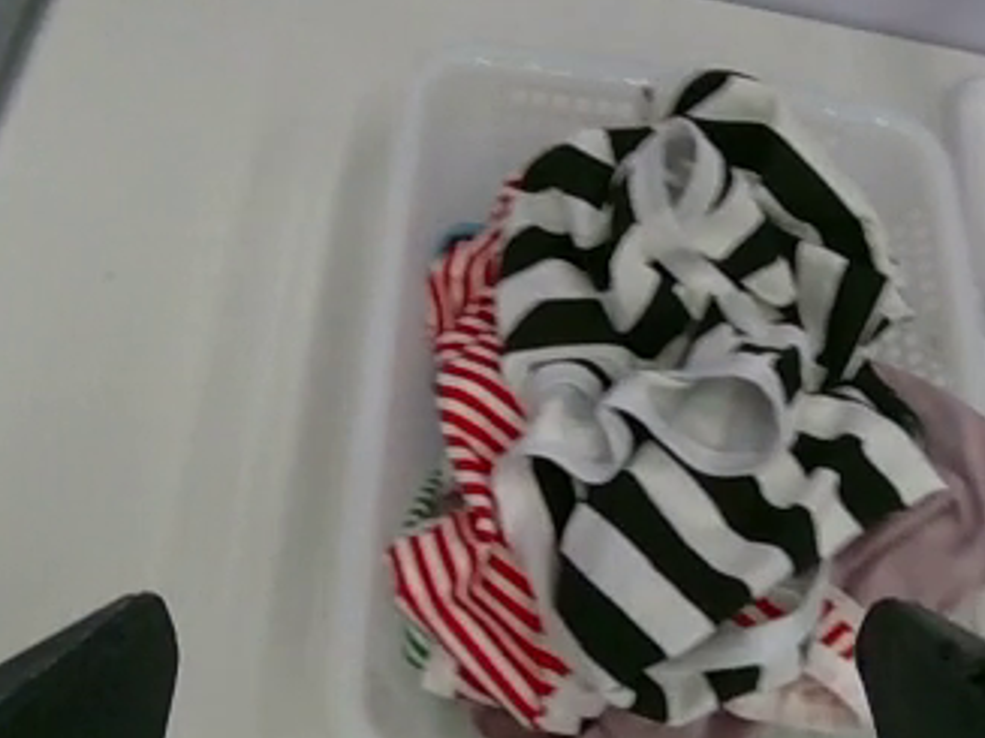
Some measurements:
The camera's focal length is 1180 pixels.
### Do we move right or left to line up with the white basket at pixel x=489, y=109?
Left, as far as I can tell.

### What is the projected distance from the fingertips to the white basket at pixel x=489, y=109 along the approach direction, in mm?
The white basket at pixel x=489, y=109: 409 mm.

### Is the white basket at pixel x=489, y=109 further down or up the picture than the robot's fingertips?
In the picture, the white basket at pixel x=489, y=109 appears further up.

